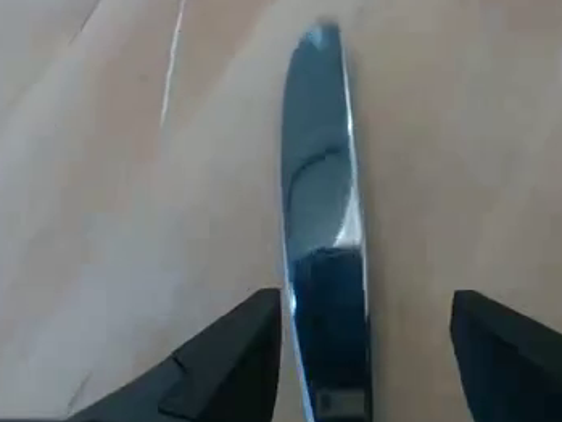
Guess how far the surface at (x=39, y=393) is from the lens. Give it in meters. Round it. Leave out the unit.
0.14

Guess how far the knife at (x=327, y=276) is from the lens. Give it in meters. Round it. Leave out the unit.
0.13

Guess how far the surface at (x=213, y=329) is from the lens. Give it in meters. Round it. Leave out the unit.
0.08

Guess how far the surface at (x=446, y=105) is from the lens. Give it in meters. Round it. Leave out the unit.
0.14

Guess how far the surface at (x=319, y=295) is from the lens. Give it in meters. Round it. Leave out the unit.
0.13

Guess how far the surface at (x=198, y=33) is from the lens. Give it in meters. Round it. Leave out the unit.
0.16

